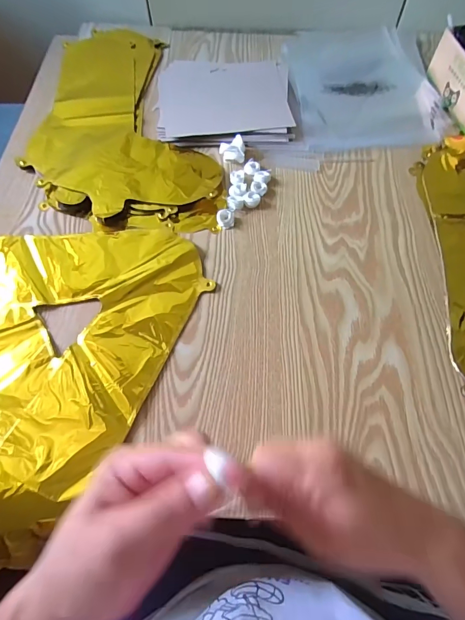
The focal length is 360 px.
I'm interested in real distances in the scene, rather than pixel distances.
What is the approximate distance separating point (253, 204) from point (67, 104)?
365 mm

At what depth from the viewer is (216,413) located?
35.7 cm

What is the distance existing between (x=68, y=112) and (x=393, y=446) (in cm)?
64.6

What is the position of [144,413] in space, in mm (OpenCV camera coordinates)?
(-87, 102, 359)

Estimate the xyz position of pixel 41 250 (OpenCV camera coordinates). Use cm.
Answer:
(-23.9, -7.5, 45.2)

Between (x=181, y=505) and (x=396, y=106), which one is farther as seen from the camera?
(x=396, y=106)

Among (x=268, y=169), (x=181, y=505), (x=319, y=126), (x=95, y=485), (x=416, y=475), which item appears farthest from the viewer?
(x=319, y=126)

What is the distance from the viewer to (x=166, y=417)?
358 millimetres

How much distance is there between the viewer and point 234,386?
1.217 ft

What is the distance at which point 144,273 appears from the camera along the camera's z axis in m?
0.435

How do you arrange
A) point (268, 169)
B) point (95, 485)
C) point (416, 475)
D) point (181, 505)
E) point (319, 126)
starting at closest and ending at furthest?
point (181, 505) → point (95, 485) → point (416, 475) → point (268, 169) → point (319, 126)

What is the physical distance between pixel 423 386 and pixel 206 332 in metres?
0.232

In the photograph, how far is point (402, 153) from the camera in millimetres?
535

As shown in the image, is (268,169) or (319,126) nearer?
(268,169)

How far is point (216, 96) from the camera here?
591mm

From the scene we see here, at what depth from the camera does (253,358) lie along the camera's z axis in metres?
0.386

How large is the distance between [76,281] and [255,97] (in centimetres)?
41.8

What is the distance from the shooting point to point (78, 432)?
348 mm

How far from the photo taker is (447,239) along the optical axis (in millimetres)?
455

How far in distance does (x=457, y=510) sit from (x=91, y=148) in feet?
2.012

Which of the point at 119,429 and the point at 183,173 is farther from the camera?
the point at 183,173

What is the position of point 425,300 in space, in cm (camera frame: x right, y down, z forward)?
(22.2, -1.1, 41.8)

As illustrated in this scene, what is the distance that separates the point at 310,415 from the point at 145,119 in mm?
515
